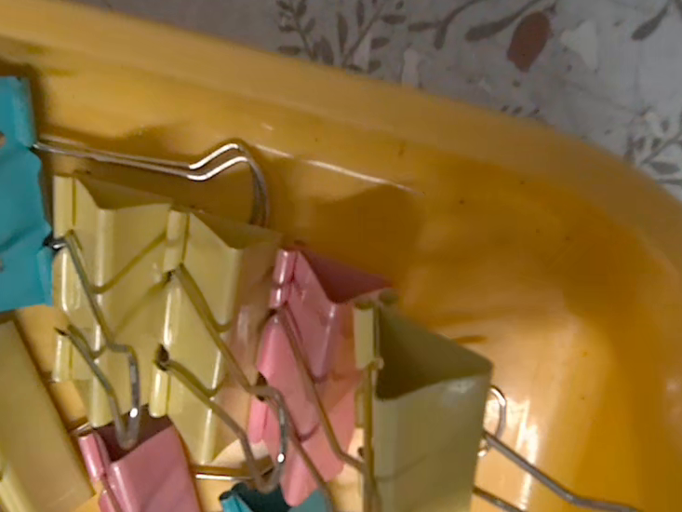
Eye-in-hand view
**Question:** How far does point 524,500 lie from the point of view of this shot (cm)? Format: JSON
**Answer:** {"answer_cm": 15.4}

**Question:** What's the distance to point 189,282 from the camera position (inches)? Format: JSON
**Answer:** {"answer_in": 5.6}

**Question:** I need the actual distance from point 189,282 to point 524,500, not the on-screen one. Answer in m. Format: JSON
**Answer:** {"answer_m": 0.098}

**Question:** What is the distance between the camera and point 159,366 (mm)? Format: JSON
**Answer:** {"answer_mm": 149}

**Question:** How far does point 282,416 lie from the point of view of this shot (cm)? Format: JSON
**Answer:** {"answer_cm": 14.3}

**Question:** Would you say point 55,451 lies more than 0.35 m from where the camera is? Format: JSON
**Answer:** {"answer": false}

